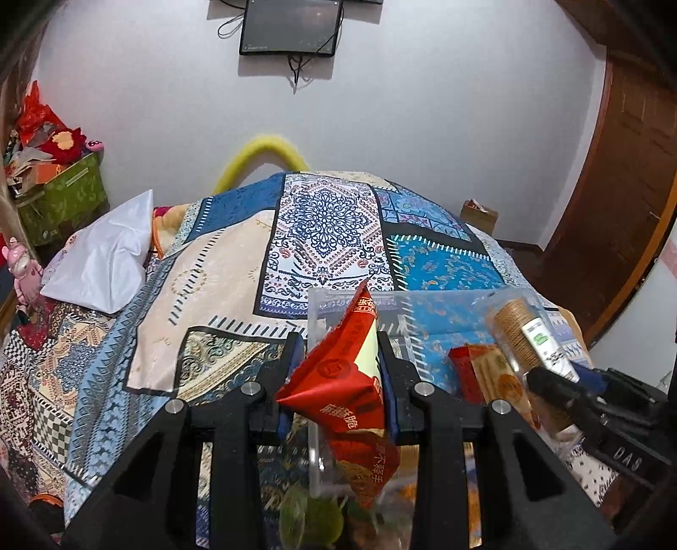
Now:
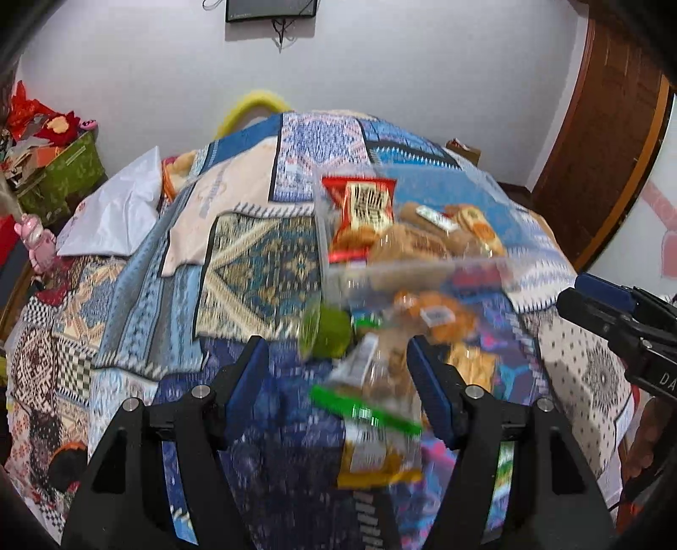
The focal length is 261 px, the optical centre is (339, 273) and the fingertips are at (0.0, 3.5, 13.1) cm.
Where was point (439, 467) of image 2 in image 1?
out of view
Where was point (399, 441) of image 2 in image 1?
out of view
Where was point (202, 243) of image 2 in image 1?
[170, 366]
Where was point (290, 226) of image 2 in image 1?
[278, 357]
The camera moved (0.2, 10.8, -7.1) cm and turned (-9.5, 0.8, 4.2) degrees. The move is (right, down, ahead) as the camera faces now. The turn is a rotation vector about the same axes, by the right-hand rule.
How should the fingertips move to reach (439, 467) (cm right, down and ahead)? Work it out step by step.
In image 1: out of view, so can't triangulate
Depth ≈ 14.9 cm
Right of the camera ≈ 7.8 cm
Down from the camera ≈ 15.0 cm
Offset = (right, down, depth) − fingertips = (7.8, 15.0, 14.9) − (0.0, 3.5, 13.1) = (7.8, 11.5, 1.8) cm
Between the fingers? no
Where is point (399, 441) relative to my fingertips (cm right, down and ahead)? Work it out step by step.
In image 1: out of view, so can't triangulate
Depth ≈ 14.8 cm
Right of the camera ≈ 4.1 cm
Down from the camera ≈ 11.5 cm
Offset = (right, down, depth) − fingertips = (4.1, 11.5, 14.8) − (0.0, 3.5, 13.1) = (4.1, 8.0, 1.7) cm
Between the fingers? no
